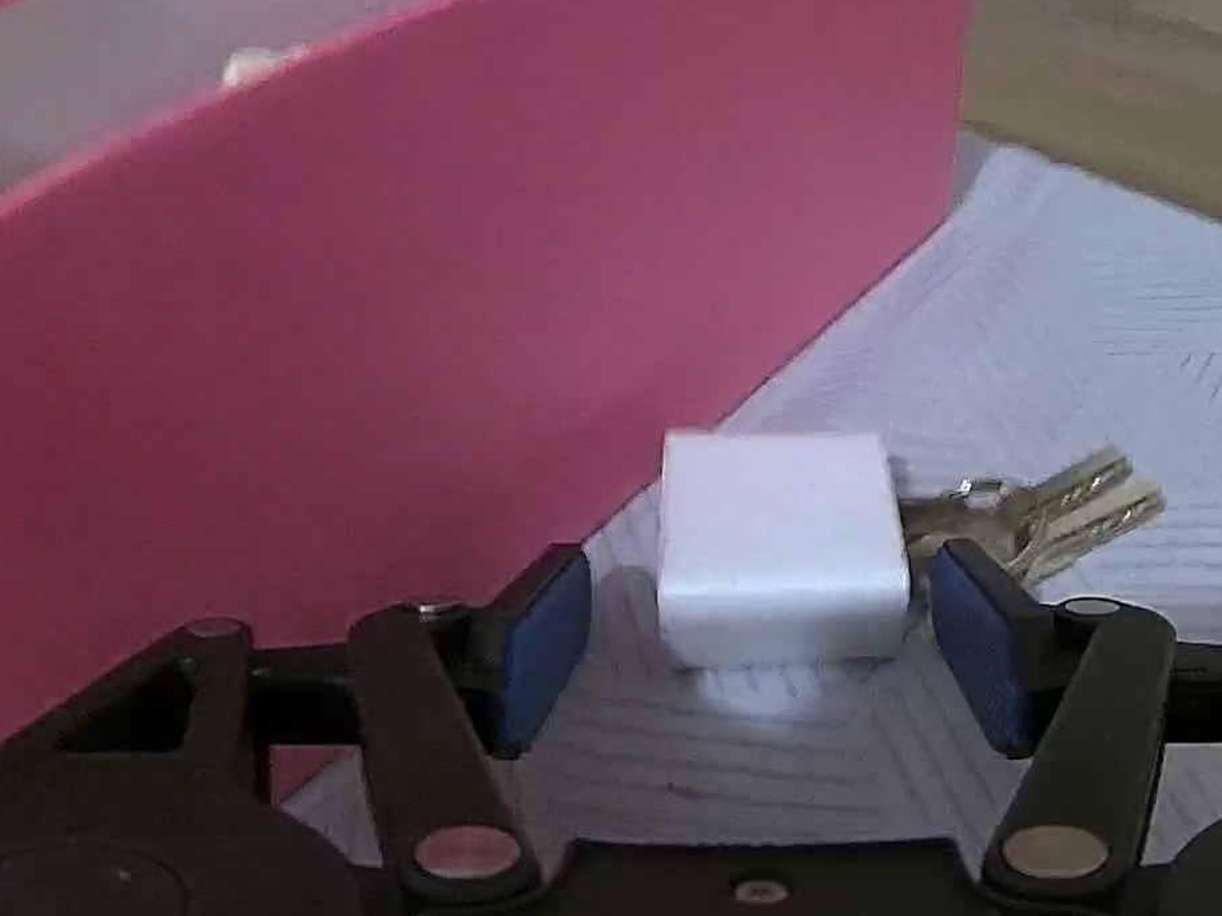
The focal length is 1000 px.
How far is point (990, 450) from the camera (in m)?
0.210
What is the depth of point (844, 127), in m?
0.217
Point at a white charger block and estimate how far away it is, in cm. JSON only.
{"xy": [783, 545], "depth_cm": 15.7}
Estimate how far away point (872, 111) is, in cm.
22.4
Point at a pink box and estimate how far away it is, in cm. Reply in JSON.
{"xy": [293, 351], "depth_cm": 11.9}
